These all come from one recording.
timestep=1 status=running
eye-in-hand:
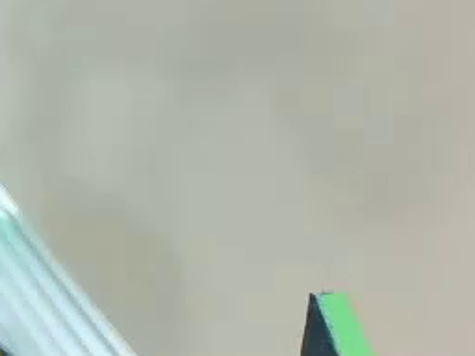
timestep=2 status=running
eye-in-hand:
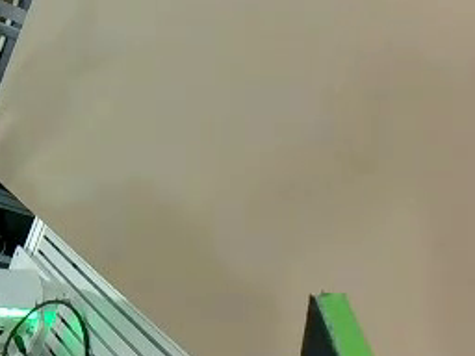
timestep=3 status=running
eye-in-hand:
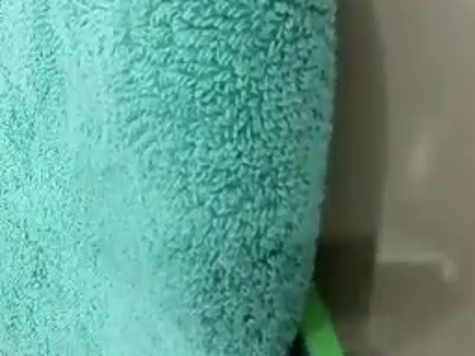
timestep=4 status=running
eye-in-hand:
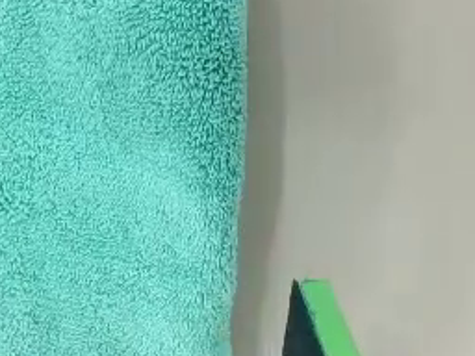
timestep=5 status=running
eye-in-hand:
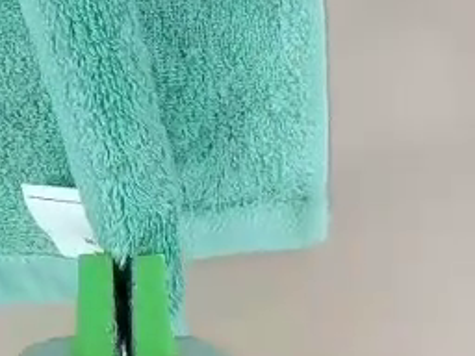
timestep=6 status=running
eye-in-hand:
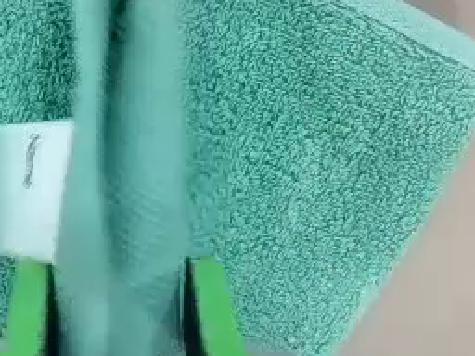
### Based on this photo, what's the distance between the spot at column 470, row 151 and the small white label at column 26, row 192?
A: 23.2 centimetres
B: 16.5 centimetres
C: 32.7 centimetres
B

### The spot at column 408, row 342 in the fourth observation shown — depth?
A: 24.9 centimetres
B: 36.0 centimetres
A

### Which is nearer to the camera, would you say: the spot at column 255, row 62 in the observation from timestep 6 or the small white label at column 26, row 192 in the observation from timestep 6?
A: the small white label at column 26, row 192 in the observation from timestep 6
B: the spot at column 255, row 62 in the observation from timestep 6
A

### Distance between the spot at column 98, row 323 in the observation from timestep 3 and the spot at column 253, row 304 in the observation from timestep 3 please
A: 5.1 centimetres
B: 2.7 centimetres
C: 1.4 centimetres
A

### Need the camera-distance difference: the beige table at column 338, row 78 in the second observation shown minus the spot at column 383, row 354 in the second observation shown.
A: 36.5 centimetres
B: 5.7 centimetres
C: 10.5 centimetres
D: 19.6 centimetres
C

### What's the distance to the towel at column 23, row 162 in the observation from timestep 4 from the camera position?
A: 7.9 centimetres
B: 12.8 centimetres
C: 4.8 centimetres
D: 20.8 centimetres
D

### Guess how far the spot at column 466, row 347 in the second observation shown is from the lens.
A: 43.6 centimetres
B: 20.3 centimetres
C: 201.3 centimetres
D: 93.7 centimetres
A

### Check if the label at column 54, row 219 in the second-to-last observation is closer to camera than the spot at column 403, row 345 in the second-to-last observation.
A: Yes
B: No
A

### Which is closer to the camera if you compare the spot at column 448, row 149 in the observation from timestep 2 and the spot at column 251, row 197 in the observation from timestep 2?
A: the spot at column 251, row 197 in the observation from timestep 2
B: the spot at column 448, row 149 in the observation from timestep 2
B

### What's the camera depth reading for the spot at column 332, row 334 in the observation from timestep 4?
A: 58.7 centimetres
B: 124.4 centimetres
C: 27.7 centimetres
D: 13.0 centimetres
D

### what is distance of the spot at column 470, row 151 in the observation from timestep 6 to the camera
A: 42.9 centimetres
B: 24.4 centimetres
B

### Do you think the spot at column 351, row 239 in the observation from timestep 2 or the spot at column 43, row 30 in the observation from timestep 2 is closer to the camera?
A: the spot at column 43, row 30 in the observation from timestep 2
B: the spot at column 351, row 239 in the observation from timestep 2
B

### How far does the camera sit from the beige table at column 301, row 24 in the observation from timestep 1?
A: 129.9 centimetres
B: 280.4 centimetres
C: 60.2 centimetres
C

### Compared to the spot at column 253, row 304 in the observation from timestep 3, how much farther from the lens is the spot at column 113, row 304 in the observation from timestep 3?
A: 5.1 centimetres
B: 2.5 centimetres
B

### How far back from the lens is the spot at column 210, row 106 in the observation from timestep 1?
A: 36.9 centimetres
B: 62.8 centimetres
B

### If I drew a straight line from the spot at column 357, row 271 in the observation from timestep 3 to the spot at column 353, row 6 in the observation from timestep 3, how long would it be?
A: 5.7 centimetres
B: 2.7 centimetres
A

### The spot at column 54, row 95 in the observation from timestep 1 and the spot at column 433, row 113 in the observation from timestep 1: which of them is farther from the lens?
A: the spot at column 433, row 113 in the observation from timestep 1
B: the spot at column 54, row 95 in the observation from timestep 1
B

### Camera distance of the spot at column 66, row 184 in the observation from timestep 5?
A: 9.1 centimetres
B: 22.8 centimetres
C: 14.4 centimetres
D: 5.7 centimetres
B

